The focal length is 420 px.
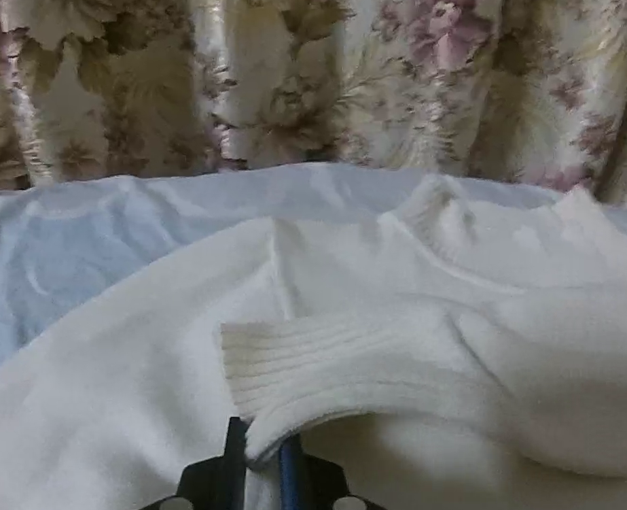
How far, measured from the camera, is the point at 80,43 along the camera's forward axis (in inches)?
13.55

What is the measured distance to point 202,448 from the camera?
4.79 inches

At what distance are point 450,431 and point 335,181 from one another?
173 millimetres

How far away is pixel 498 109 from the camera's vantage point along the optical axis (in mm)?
487

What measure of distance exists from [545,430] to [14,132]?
2.018 feet

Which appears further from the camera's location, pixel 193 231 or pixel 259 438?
pixel 193 231

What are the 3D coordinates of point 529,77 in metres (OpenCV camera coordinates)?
(0.281, -0.235, 0.454)

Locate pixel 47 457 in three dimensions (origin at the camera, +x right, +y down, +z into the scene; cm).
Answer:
(-9.4, 7.0, 11.3)

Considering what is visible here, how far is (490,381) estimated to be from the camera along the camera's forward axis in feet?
0.479

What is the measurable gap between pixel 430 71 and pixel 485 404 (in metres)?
0.347

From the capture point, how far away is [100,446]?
0.395 ft

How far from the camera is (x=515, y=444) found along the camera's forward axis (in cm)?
13.1

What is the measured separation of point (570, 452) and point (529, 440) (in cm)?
2.1

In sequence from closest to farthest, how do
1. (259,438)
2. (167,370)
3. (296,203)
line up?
1. (259,438)
2. (167,370)
3. (296,203)

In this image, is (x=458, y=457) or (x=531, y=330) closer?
(x=458, y=457)

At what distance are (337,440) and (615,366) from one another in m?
0.147

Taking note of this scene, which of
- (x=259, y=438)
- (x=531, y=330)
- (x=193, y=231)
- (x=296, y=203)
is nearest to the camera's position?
(x=259, y=438)

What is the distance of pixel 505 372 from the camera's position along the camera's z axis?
151 mm

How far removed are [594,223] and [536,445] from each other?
190 millimetres

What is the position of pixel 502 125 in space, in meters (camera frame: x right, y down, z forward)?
(0.253, -0.178, 0.501)

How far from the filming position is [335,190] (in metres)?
0.257

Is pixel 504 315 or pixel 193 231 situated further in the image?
pixel 193 231

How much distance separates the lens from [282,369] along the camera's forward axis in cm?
14.4
